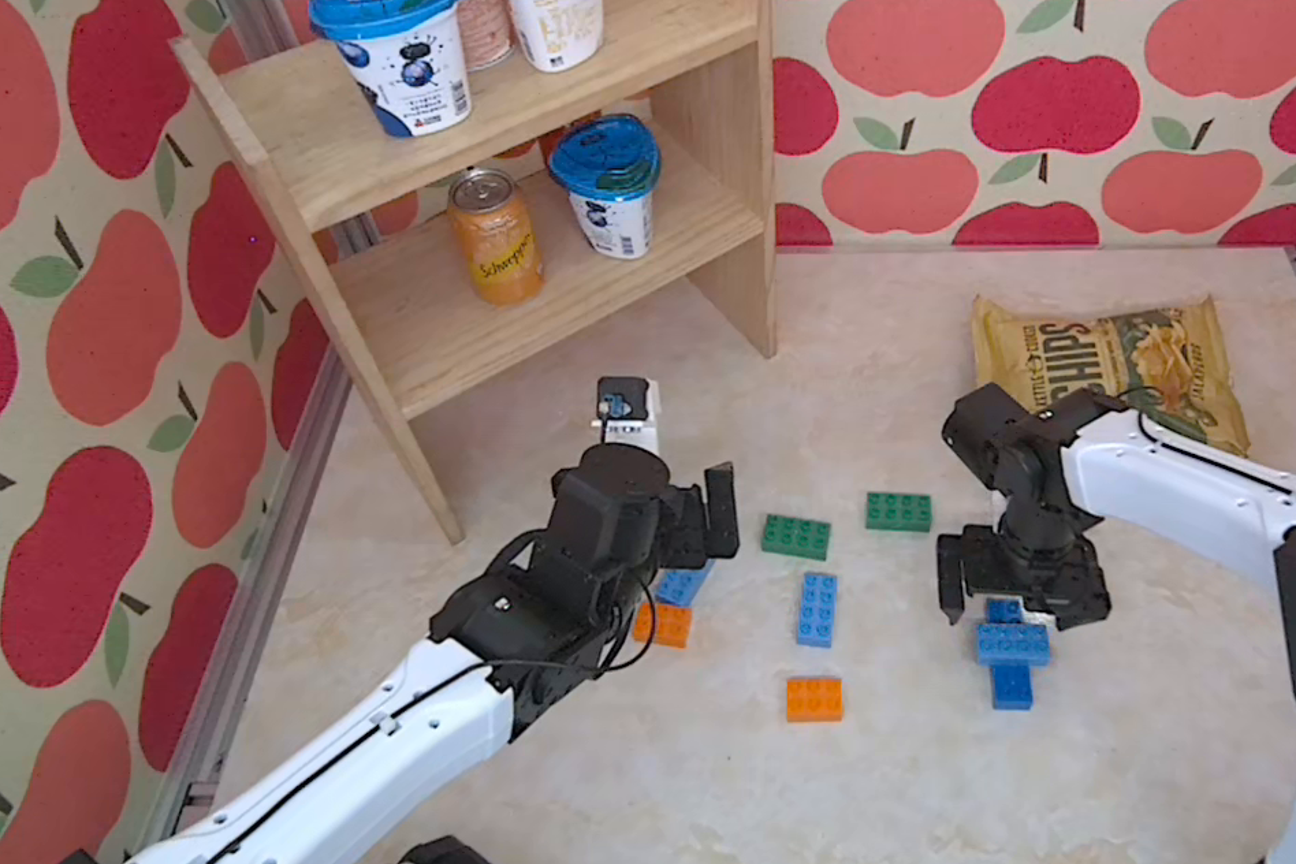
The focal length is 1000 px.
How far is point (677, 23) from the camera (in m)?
0.805
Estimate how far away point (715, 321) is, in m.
1.170
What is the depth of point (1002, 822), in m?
0.821
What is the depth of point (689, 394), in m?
1.115
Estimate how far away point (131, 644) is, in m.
0.838
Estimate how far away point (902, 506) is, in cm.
99.2
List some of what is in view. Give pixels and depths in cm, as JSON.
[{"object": "orange square lego brick", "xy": [808, 699], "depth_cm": 87.1}, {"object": "wooden two-tier shelf", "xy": [689, 64], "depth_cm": 79.2}, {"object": "pink yogurt cup behind", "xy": [494, 47], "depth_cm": 76.0}, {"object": "orange lid yogurt cup", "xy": [558, 19], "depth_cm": 72.2}, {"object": "orange soda can", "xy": [494, 228], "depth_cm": 81.8}]
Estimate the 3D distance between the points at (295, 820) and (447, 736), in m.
0.077
